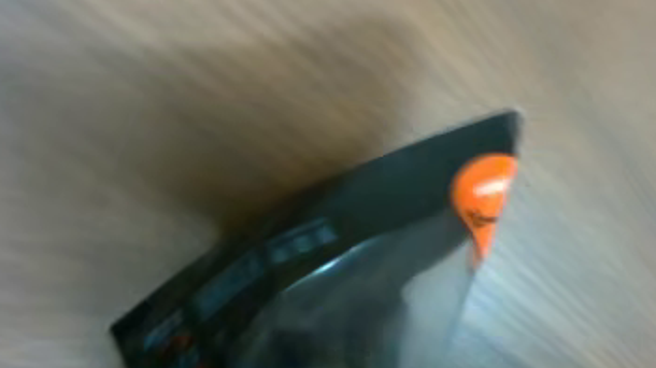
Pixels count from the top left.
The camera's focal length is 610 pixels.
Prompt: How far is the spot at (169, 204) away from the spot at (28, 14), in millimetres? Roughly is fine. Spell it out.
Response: thirty-five millimetres

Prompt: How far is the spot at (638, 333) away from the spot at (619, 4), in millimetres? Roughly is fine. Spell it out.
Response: one hundred millimetres

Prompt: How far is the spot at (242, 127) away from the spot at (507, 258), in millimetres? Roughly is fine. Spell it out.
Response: seventy-four millimetres

